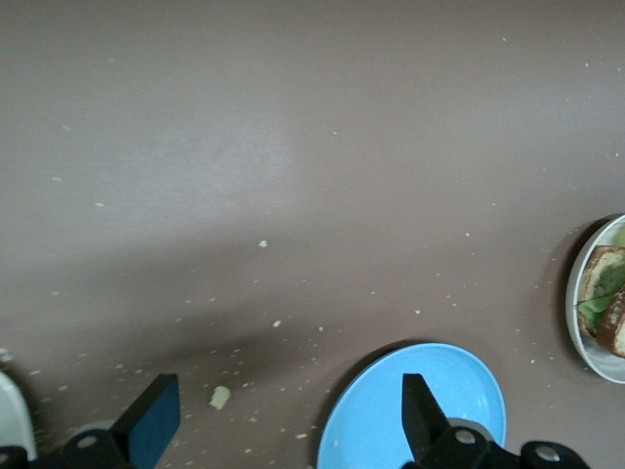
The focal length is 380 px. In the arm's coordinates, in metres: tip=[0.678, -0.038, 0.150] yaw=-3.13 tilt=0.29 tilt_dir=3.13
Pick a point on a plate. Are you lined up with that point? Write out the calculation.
Plate: pixel (363, 437)
Where the gripper would land: (248, 297)
Gap right in the image ≈ 0.099 m
Gap up in the image ≈ -0.141 m
Image right, in the arm's axes = (cos(yaw), sin(yaw)) = (cos(-3.13), sin(-3.13)) = (-1.000, -0.012)
Image up, in the arm's axes = (-sin(yaw), cos(yaw)) = (0.012, -1.000)
Move = gap right × image right + gap up × image up = 0.099 × (-1.000, -0.012) + (-0.141) × (0.012, -1.000) = (-0.101, 0.140) m
New position = tip + move = (0.678, -0.038) + (-0.101, 0.140) = (0.577, 0.102) m
Distance to move = √((-0.101)² + 0.140²) = 0.173 m
Lined up (within 0.02 m)? 0.173 ≥ 0.02, so no
